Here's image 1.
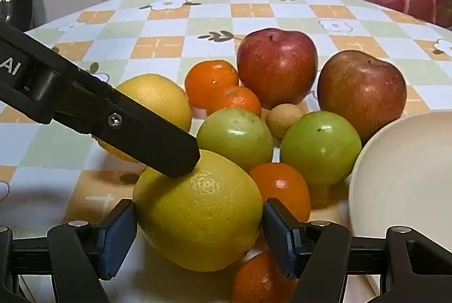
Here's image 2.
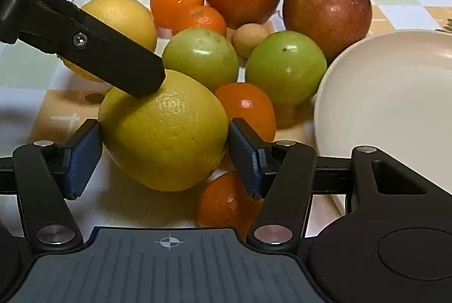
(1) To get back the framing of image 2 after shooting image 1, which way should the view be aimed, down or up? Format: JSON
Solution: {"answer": "down"}
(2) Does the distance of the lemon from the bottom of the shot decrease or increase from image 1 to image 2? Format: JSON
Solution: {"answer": "increase"}
